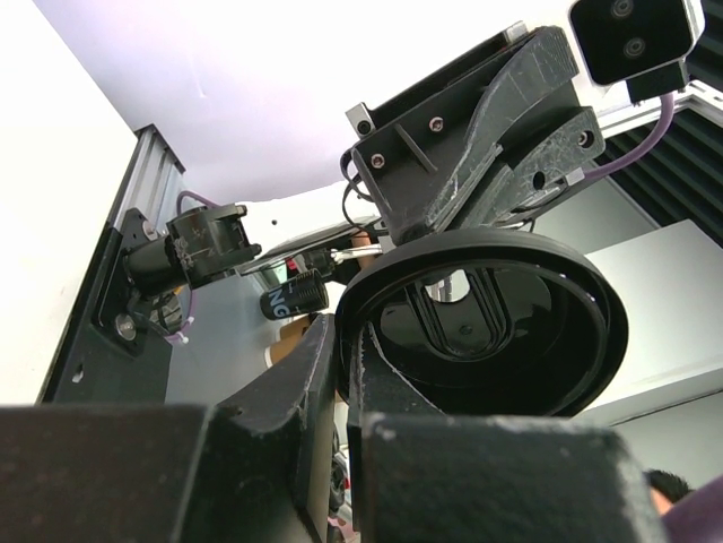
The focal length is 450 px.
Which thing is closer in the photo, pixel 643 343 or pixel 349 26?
pixel 349 26

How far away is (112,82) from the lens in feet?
2.127

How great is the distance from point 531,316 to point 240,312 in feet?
2.373

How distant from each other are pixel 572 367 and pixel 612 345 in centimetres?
1.7

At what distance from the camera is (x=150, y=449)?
31 mm

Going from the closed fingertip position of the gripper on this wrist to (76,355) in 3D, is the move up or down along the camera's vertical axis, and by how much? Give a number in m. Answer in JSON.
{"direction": "down", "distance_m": 0.055}

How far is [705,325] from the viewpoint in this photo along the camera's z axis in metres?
2.297

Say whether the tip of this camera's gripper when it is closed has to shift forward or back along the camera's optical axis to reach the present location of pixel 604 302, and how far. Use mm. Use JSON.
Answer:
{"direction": "back", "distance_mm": 26}

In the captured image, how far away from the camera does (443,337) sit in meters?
0.154

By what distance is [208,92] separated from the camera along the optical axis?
0.682 metres

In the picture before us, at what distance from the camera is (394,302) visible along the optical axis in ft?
0.477

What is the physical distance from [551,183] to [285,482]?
7.24 inches

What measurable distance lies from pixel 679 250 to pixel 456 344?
3060 millimetres

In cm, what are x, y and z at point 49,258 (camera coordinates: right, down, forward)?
(-29.0, -1.7, 41.1)

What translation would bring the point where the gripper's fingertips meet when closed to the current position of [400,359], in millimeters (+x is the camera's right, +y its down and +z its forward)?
(20, 12, 10)

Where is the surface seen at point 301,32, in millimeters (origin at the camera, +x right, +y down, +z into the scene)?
(-85, -356, 643)

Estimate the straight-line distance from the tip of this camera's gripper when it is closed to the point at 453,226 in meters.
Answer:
0.052

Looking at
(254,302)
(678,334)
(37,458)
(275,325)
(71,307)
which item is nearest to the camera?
(37,458)

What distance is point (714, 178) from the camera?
8.235 feet

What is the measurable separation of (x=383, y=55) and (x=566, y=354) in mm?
657

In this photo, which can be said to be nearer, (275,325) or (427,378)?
(427,378)

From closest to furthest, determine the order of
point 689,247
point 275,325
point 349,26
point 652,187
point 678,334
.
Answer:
point 349,26 → point 275,325 → point 678,334 → point 689,247 → point 652,187

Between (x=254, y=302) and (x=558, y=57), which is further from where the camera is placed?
(x=254, y=302)

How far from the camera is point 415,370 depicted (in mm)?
162

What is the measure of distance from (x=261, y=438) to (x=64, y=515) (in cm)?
2.0

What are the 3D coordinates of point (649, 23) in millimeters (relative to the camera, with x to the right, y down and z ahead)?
(124, -108, 188)

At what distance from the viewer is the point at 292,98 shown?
28.02 inches
